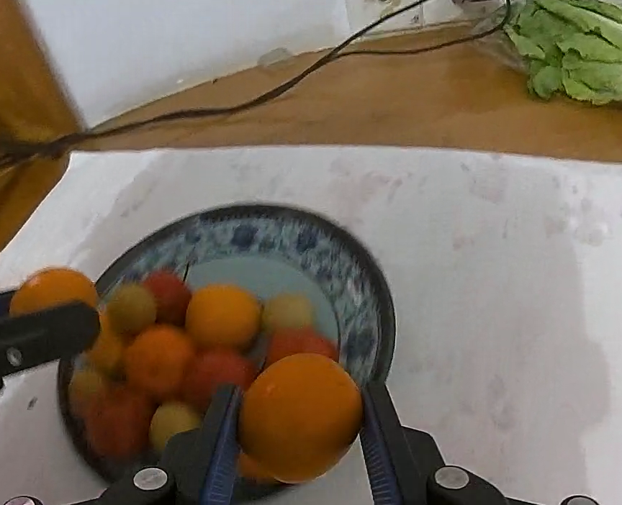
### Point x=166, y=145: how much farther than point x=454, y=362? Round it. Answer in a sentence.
From the camera, point x=166, y=145 is more distant than point x=454, y=362 by 8 in.

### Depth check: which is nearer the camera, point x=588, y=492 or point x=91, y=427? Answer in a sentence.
Measured from the camera, the closer of point x=588, y=492 and point x=91, y=427 is point x=588, y=492.

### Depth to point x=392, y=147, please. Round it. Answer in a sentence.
Point x=392, y=147 is at a depth of 12 in.

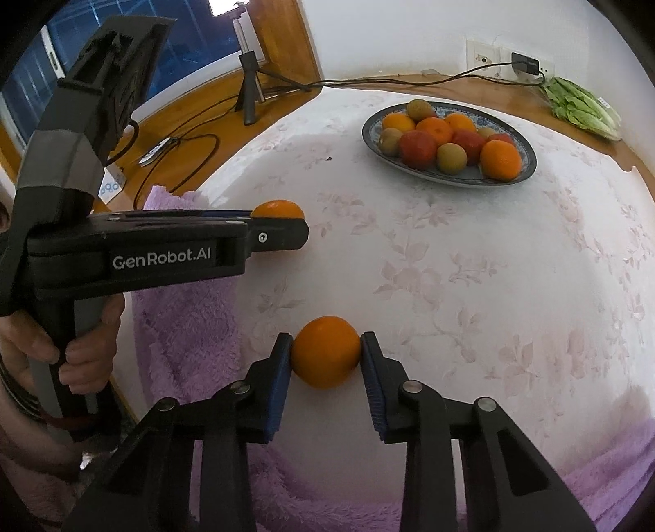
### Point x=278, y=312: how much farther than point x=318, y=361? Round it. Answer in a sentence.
From the camera, point x=278, y=312 is more distant than point x=318, y=361 by 2 in.

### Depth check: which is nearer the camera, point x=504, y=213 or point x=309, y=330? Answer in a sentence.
Measured from the camera, the closer of point x=504, y=213 and point x=309, y=330 is point x=309, y=330.

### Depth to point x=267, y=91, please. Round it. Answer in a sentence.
Point x=267, y=91 is at a depth of 17 in.

